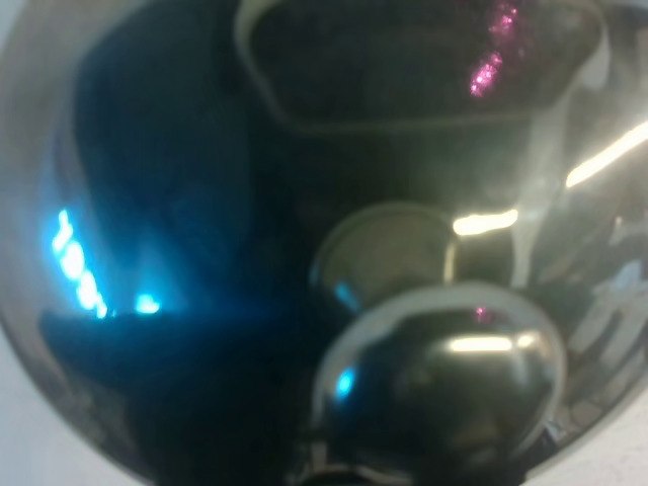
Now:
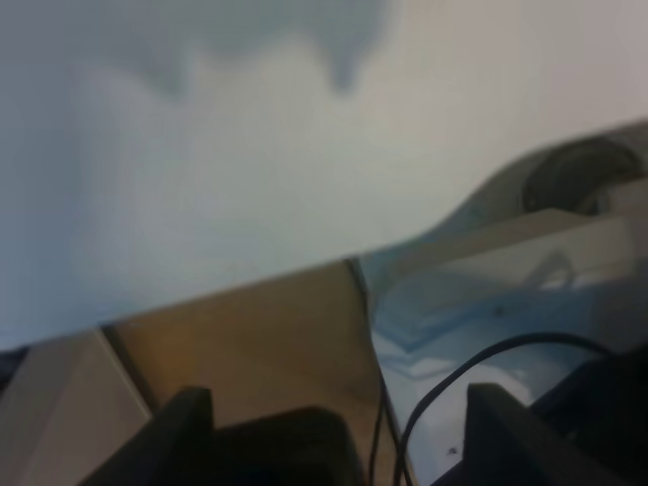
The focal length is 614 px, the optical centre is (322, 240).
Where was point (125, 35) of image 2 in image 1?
out of view
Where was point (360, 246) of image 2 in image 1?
out of view
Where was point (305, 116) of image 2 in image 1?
out of view
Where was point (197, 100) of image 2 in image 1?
out of view
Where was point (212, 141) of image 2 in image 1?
out of view
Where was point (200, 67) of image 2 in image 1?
out of view
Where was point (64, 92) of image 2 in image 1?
out of view
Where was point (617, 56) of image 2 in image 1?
out of view
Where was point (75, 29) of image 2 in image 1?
out of view
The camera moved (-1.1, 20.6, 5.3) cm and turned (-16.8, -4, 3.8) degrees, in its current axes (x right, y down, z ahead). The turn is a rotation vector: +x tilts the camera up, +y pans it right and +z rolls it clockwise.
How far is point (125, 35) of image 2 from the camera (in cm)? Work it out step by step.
In image 1: out of view, so can't triangulate
Depth ≈ 21.2 cm
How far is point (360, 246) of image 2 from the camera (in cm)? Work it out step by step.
In image 1: out of view, so can't triangulate
Depth ≈ 25.3 cm
